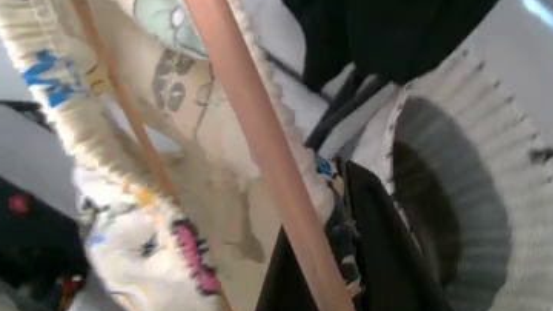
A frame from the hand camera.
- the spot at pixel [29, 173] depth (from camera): 80.5 cm.
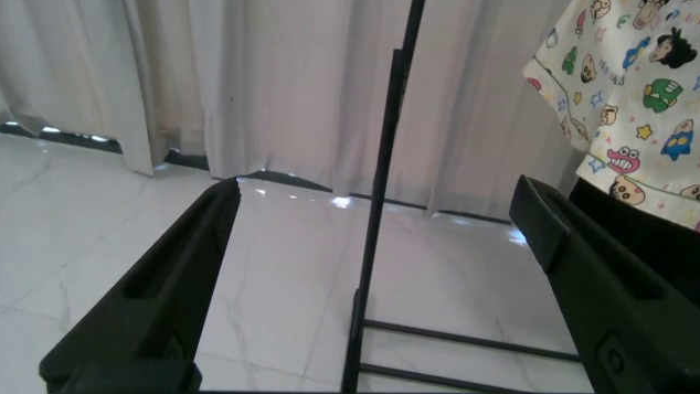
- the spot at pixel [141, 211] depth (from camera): 136.5 cm.
